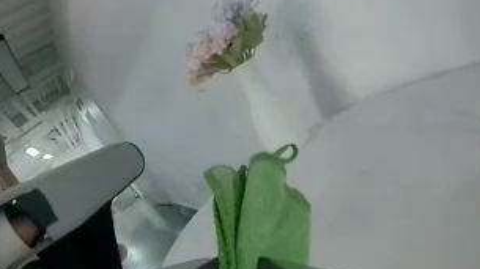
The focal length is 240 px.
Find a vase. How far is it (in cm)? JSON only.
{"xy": [274, 129], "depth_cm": 46.2}
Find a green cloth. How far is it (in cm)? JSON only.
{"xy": [260, 216], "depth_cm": 10.6}
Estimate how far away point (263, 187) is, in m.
0.113
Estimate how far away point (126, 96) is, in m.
1.595
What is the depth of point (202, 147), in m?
1.280
